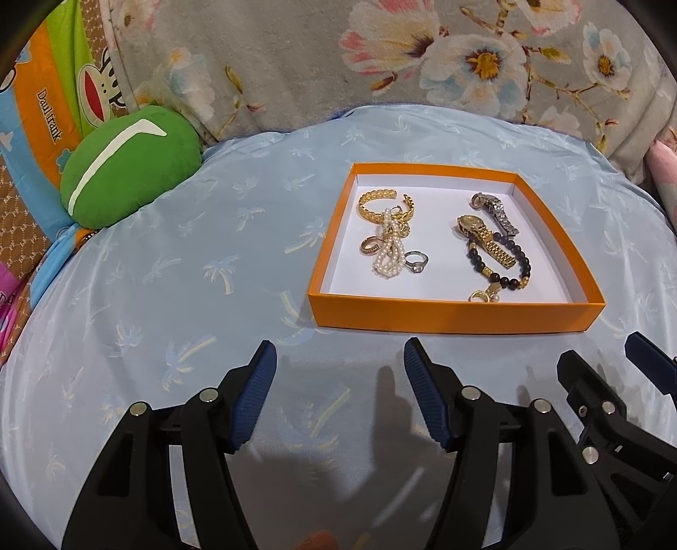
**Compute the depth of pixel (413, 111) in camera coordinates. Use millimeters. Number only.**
383

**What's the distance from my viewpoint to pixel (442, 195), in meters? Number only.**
0.268

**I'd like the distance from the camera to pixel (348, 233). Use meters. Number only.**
0.233

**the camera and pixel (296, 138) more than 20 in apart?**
No.

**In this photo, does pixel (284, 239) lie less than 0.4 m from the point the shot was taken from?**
Yes.

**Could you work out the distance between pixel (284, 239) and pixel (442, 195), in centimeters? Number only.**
17.9

